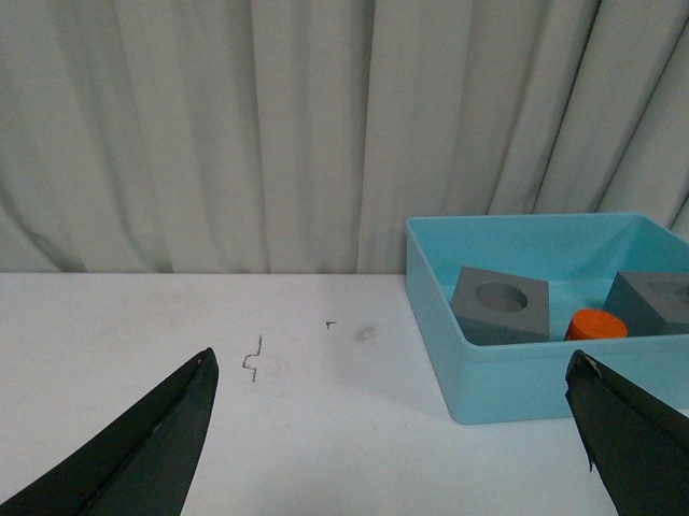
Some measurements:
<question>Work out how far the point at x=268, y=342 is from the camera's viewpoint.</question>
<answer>486 millimetres.</answer>
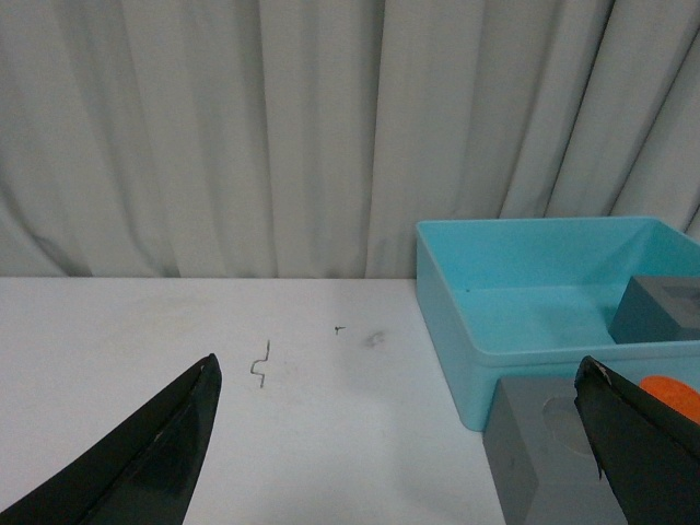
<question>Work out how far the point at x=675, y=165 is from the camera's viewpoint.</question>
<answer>515 millimetres.</answer>
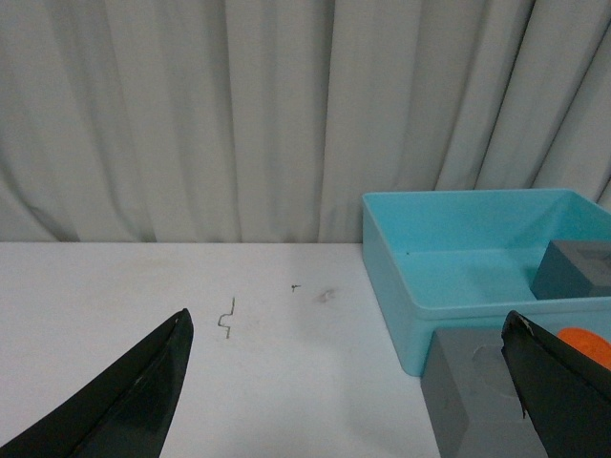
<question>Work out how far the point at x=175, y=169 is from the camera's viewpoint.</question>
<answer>512 millimetres.</answer>
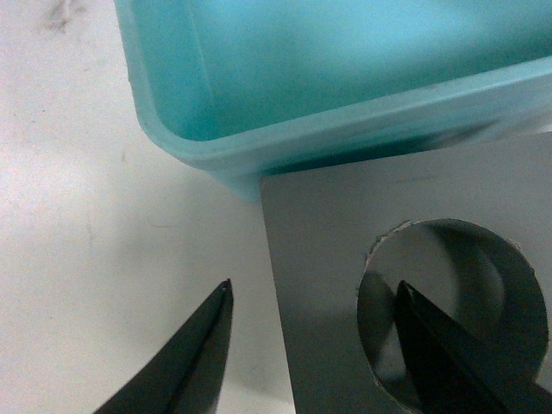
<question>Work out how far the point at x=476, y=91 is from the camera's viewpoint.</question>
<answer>74 millimetres.</answer>
